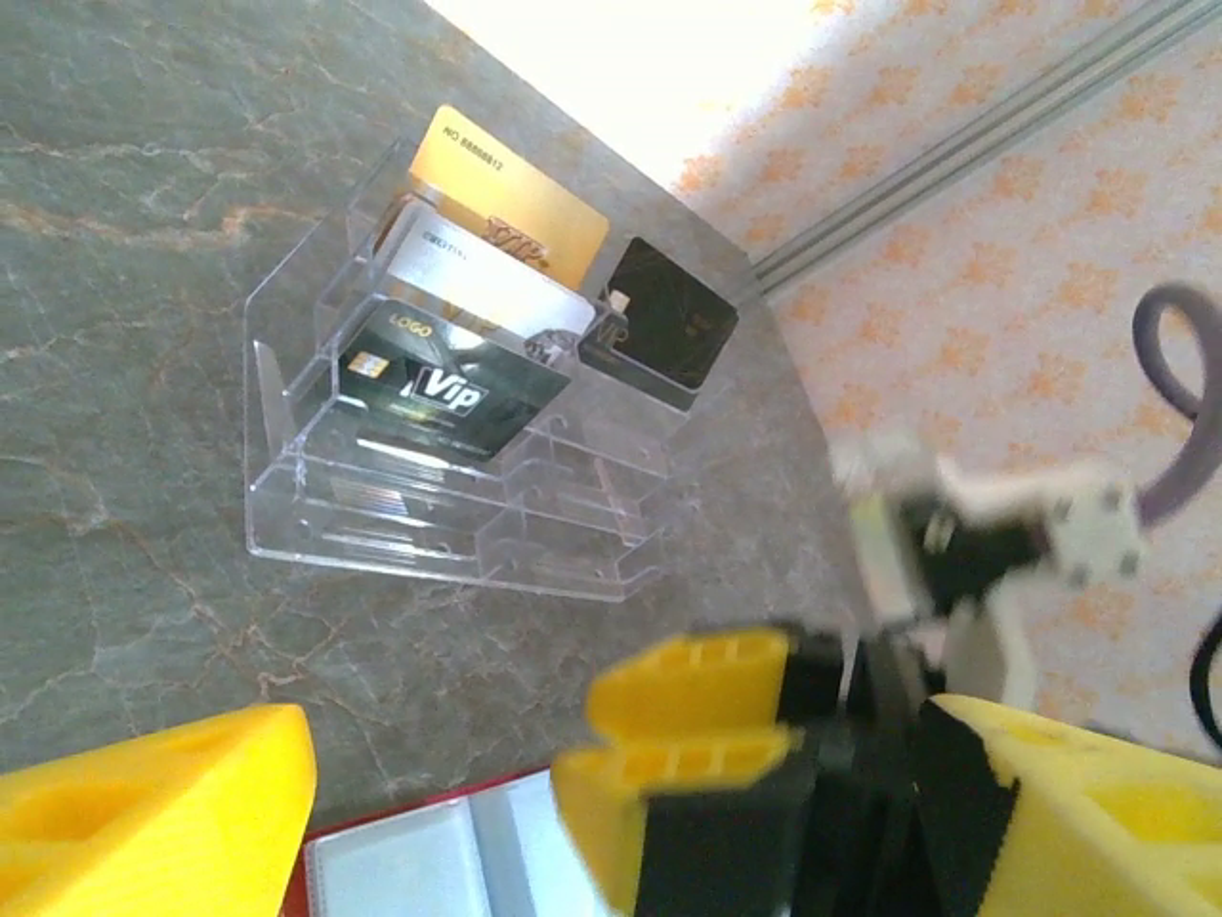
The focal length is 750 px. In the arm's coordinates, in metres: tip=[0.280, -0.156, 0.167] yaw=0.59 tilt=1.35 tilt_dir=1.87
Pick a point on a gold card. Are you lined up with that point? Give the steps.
Gold card: pixel (499, 195)
Spot straight below the gripper: below the image
Gap right in the image ≈ 0.000 m
Gap up in the image ≈ 0.202 m
Image right, in the arm's axes = (cos(yaw), sin(yaw)) = (cos(0.59), sin(0.59)) = (0.831, 0.556)
Image up, in the arm's axes = (-sin(yaw), cos(yaw)) = (-0.556, 0.831)
Move = gap right × image right + gap up × image up = 0.000 × (0.831, 0.556) + 0.202 × (-0.556, 0.831) = (-0.112, 0.168) m
New position = tip + move = (0.280, -0.156) + (-0.112, 0.168) = (0.168, 0.012) m
Length of the move = √((-0.112)² + 0.168²) = 0.202 m
Lined up (within 0.02 m)? 0.202 ≥ 0.02, so no
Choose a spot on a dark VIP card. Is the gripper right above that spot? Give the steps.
Dark VIP card: pixel (659, 348)
Spot straight below the gripper: below the image
Gap right in the image ≈ 0.107 m
Gap up in the image ≈ 0.229 m
Image right, in the arm's axes = (cos(yaw), sin(yaw)) = (cos(0.59), sin(0.59)) = (0.831, 0.556)
Image up, in the arm's axes = (-sin(yaw), cos(yaw)) = (-0.556, 0.831)
Move = gap right × image right + gap up × image up = 0.107 × (0.831, 0.556) + 0.229 × (-0.556, 0.831) = (-0.038, 0.250) m
New position = tip + move = (0.280, -0.156) + (-0.038, 0.250) = (0.242, 0.094) m
Length of the move = √((-0.038)² + 0.250²) = 0.253 m
Lined up (within 0.02 m)? 0.253 ≥ 0.02, so no
